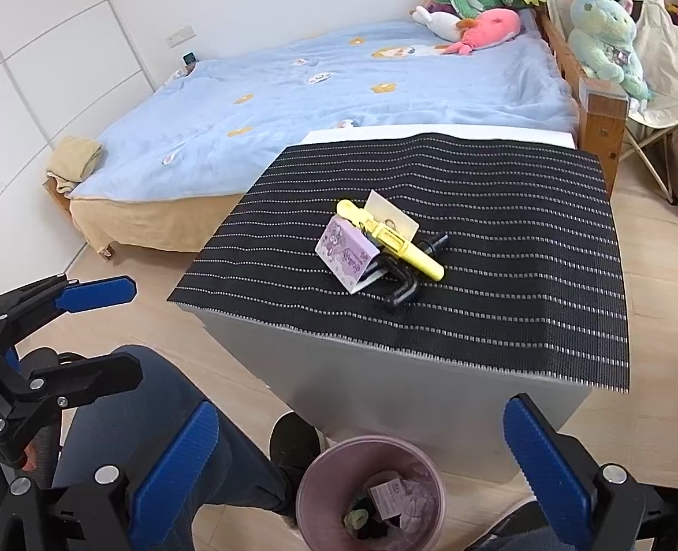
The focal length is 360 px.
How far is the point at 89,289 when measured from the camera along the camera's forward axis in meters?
0.196

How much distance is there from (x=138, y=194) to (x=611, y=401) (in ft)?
4.304

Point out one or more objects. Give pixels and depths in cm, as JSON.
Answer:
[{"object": "striped mat", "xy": [531, 287], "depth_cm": 23.9}, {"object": "yellow toy gun", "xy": [403, 245], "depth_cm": 26.7}, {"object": "pink trash bin", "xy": [431, 477], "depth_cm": 42.5}, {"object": "purple box", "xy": [347, 253], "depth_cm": 28.8}, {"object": "black handle", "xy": [401, 289], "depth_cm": 26.4}]

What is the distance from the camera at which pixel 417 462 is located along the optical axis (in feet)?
1.479

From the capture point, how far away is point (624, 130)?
326 millimetres

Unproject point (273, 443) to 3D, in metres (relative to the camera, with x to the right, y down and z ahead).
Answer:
(-0.142, 0.351, 0.680)

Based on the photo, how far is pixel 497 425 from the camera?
290 millimetres

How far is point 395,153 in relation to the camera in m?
0.420

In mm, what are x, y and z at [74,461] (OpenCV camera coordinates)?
(-242, 158, 220)

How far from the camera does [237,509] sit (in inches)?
24.80

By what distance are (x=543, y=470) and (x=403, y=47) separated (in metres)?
1.333

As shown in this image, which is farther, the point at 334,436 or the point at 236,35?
the point at 236,35

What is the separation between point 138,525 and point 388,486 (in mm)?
596

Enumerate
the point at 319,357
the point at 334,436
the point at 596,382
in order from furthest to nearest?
1. the point at 334,436
2. the point at 319,357
3. the point at 596,382

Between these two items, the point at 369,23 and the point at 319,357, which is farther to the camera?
the point at 369,23

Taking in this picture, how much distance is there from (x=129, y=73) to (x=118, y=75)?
8.5 centimetres

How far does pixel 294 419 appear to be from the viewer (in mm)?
705

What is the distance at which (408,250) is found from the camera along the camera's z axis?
0.263m
